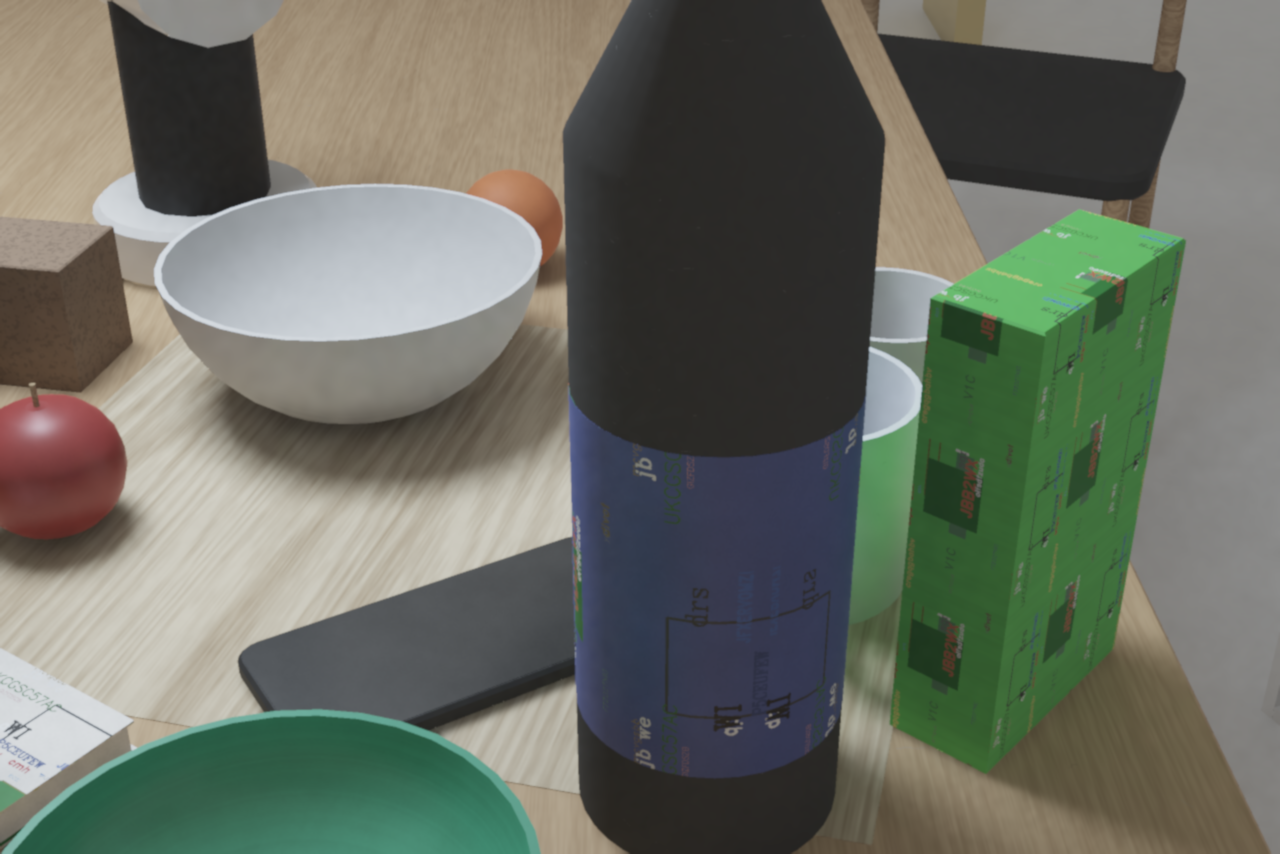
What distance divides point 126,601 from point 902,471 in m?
0.310

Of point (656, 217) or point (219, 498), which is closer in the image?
point (656, 217)

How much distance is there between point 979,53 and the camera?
6.918 feet

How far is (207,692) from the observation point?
1.996 feet

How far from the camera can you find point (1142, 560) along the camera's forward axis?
1931mm

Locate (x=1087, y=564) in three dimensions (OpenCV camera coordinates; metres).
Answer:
(0.156, 0.048, 0.577)

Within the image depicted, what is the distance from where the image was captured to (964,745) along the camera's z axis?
57.0 centimetres

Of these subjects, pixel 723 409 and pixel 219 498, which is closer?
pixel 723 409

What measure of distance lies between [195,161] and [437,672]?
1.343 ft

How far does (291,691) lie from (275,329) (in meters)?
0.287

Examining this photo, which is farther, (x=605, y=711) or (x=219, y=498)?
(x=219, y=498)

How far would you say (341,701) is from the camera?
23.27 inches

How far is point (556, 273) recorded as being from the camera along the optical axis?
931mm

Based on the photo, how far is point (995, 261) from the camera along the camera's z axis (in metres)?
0.530

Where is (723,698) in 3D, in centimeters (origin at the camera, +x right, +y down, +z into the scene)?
(2.5, 8.1, 49.4)

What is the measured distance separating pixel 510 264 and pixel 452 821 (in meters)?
0.370

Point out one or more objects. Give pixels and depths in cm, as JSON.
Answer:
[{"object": "bowl", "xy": [350, 290], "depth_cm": 86.0}]

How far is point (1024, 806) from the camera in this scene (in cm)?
55.7
